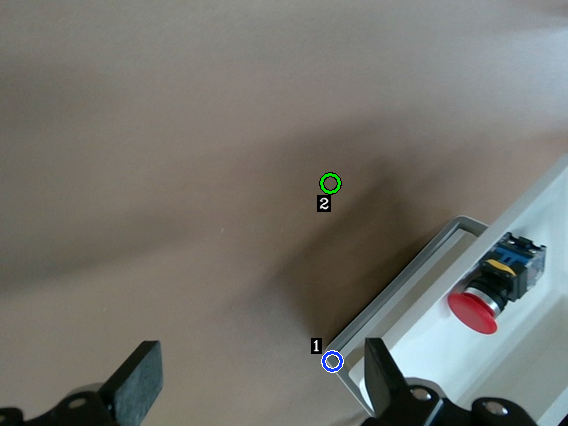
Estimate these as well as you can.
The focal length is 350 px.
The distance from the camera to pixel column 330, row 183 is 35.5 cm.
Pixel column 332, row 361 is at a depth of 45.8 cm.
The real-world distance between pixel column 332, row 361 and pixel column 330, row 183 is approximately 25.1 cm.
